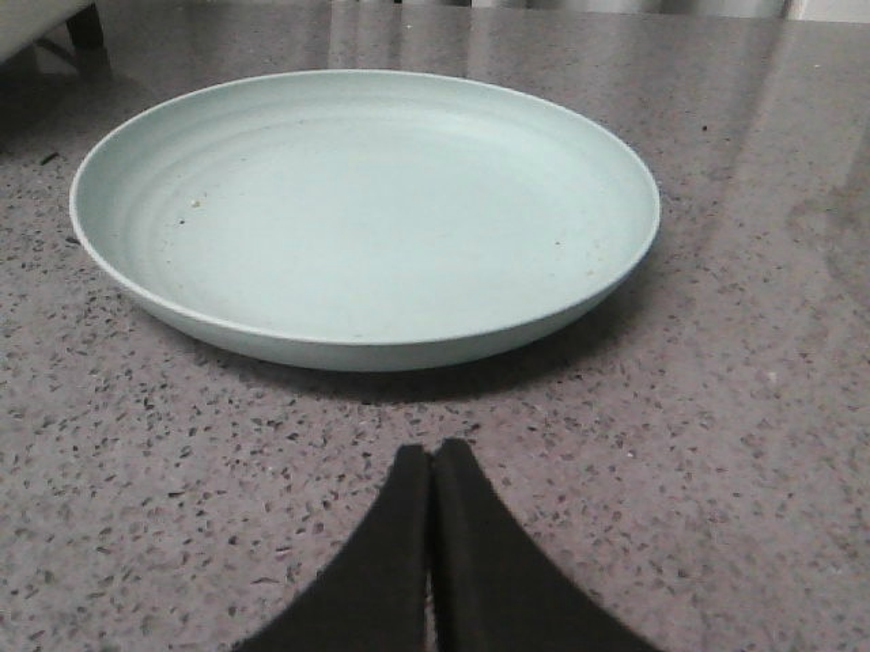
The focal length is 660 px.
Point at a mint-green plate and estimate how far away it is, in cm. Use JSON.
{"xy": [364, 204], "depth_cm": 27.0}
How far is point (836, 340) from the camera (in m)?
0.222
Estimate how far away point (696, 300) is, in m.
0.236
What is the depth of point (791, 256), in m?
0.262
